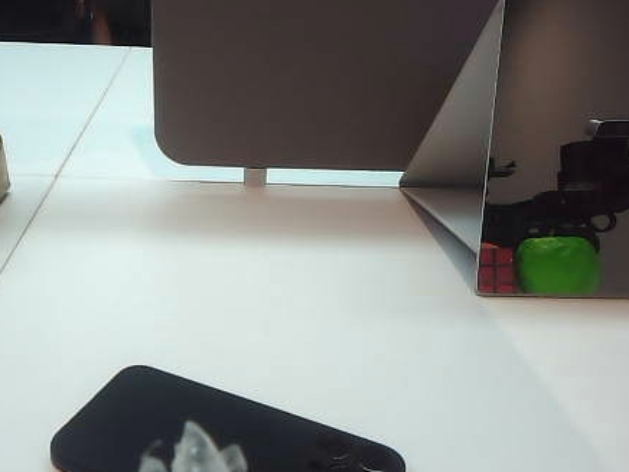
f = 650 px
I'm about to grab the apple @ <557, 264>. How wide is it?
Around 4.3 centimetres
